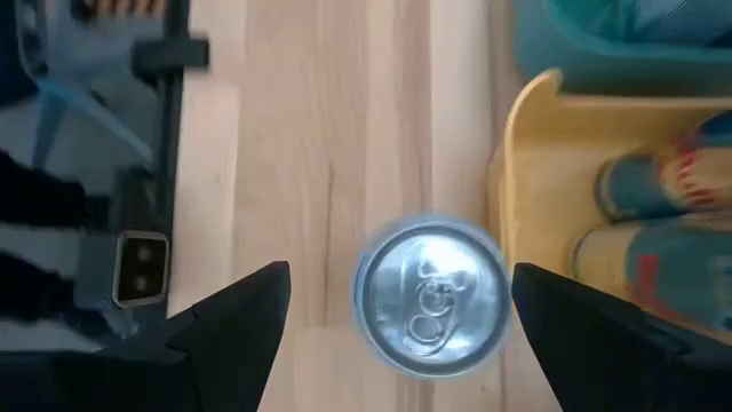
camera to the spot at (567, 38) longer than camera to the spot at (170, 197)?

no

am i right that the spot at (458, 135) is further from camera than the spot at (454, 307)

yes

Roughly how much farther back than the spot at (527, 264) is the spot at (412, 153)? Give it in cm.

15.9

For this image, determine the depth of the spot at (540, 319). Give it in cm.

9.1

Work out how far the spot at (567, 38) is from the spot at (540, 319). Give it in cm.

15.6

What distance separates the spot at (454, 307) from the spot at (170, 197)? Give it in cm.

22.3

